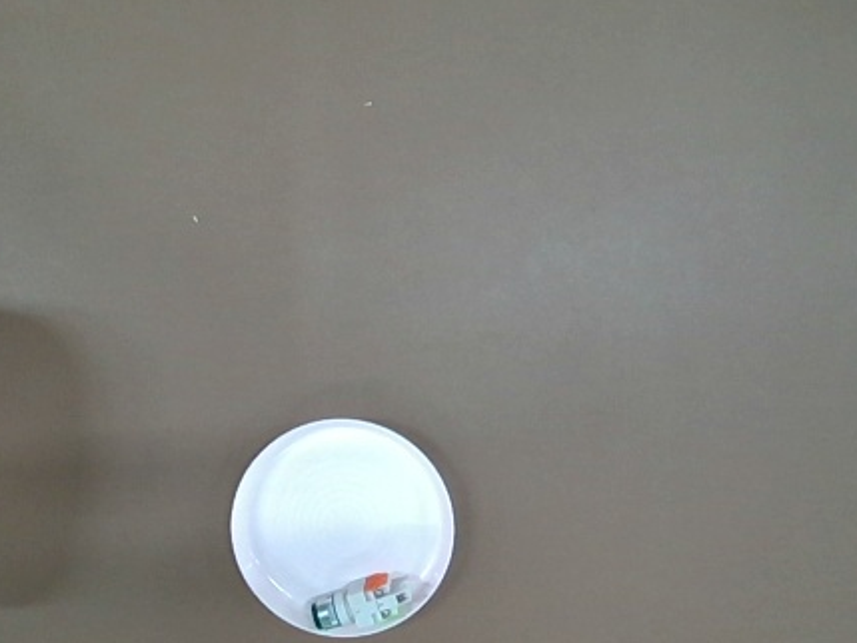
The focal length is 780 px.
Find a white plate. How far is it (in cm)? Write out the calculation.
Location: (342, 502)
Opposite edges: (232, 528), (452, 528)
Size in pixels = 452 - 232 = 220 px
Physical size ≈ 18.3 cm
Depth = focal length · physical size / size in pixels = 780 · 18.3 / 220 = 64.9 cm
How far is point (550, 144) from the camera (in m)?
0.616
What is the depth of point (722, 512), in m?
0.648
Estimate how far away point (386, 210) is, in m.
0.626
